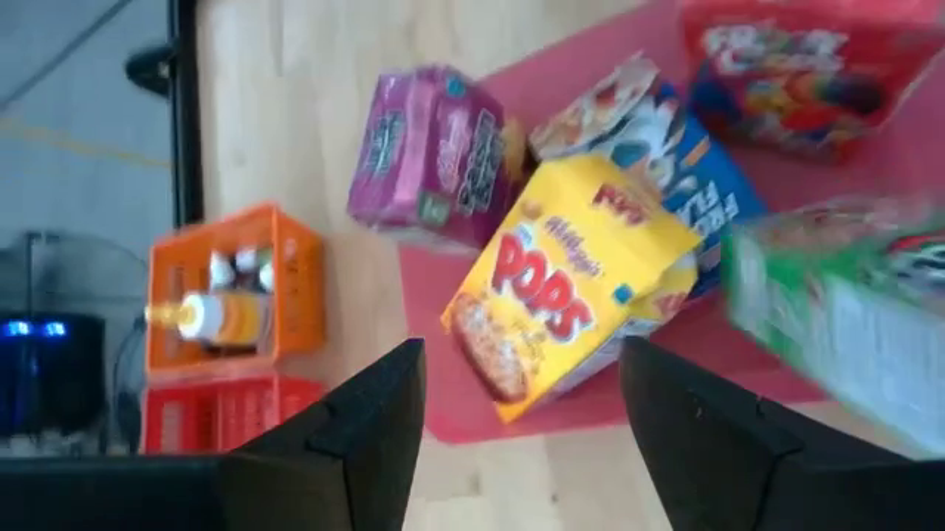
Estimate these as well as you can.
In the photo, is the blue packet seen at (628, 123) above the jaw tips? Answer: yes
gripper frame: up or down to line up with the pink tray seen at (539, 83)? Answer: up
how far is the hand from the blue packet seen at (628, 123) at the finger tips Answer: 6.7in
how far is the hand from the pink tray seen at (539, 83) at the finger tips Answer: 9.5in
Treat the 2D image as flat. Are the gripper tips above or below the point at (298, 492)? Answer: above
